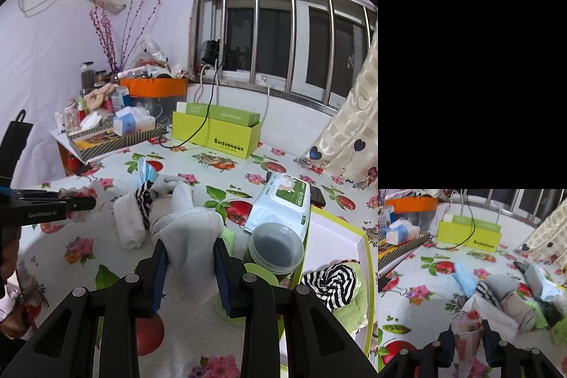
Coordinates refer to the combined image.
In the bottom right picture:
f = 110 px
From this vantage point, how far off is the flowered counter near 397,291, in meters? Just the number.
0.192
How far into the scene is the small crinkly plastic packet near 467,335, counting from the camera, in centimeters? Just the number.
8.1
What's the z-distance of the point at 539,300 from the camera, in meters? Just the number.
0.289
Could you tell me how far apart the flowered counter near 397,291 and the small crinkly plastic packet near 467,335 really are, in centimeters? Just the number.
19.2
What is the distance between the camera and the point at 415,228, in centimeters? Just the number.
38.7
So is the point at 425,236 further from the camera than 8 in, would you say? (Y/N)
Y.
